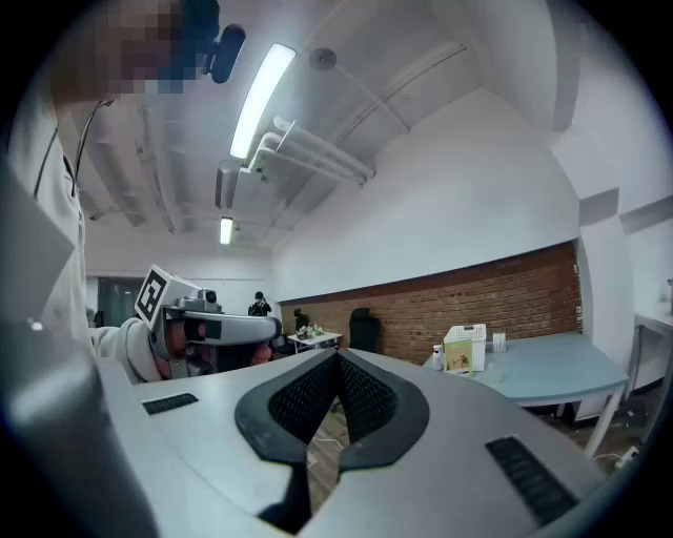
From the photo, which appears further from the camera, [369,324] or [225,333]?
[369,324]

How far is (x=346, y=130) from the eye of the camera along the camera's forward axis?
1.537 metres

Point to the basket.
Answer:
[480,349]

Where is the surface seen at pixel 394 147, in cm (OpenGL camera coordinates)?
(71.3, 149.2, -159.5)

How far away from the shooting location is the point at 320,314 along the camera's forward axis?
2900mm

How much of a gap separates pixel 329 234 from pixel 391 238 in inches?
45.34

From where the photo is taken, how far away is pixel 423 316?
1483 mm

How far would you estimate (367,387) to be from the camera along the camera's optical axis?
75 millimetres

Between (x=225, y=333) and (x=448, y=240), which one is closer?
(x=225, y=333)

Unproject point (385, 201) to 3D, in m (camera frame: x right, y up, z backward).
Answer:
(0.572, 0.800, -1.728)

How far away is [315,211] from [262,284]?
9.058 ft

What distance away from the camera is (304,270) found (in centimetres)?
311.7

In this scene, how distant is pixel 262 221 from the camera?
10.538 ft

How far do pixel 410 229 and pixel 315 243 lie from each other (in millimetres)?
1751

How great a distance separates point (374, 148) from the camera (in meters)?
1.763

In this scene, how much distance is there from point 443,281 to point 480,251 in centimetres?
44.5

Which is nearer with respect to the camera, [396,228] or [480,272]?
[480,272]

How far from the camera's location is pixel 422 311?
149.9 cm
